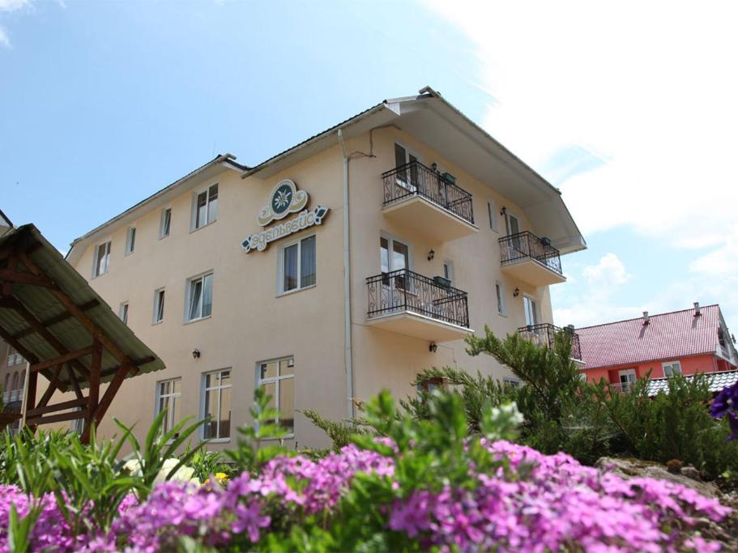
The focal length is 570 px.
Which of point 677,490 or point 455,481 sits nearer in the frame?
point 455,481

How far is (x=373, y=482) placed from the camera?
2.02 meters

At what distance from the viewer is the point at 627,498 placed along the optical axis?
103 inches

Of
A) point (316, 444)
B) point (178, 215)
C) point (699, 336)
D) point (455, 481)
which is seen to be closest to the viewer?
point (455, 481)

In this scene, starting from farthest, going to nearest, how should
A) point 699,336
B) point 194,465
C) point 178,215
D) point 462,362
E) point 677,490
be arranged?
point 699,336 > point 178,215 > point 462,362 > point 194,465 > point 677,490

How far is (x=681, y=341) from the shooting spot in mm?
34964

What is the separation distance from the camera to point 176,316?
55.1 ft

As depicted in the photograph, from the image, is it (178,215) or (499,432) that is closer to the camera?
(499,432)

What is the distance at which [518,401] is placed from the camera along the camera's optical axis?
4.83 m

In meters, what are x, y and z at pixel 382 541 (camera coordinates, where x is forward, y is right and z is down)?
(1.86, 0.04, 0.87)

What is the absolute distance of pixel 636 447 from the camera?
4.29 metres

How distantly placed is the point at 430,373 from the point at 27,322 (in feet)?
23.7

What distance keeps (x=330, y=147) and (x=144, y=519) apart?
12.6 m

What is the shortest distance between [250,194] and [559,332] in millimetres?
12012

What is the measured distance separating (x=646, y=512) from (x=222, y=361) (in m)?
13.7

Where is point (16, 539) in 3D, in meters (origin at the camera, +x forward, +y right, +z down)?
(2.43, -1.53, 1.14)

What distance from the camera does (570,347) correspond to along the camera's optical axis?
4.91 meters

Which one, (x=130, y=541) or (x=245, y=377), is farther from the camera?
(x=245, y=377)

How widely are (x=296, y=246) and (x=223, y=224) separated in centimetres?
328

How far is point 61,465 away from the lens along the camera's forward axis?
3080 millimetres

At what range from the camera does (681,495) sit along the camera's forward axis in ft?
7.32

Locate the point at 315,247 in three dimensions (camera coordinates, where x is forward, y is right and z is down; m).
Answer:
(13.69, -1.29, -0.71)

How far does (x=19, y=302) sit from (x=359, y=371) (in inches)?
254
